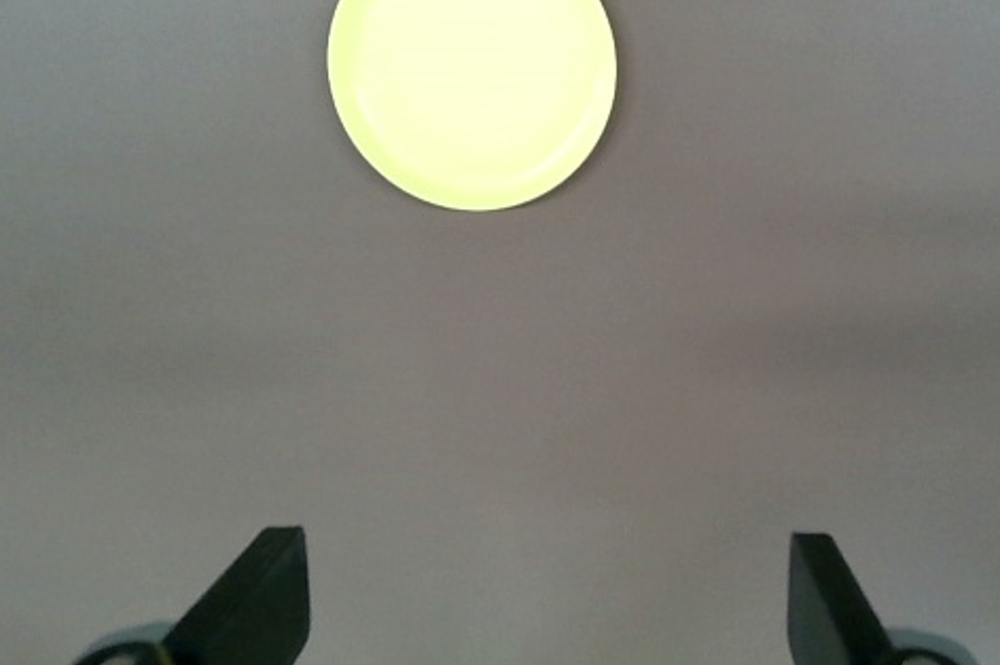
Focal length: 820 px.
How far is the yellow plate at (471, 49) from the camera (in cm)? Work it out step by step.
Actual size ~ 18.6 cm
Opposite edges: (329, 63), (615, 63)
Size in the image = 615 - 329 = 286 px
Depth = focal length * actual size / size in the image = 820 * 18.6 / 286 = 53.3 cm
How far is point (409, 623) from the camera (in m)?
0.659
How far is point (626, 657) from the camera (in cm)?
67.6
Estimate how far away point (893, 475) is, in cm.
63.7
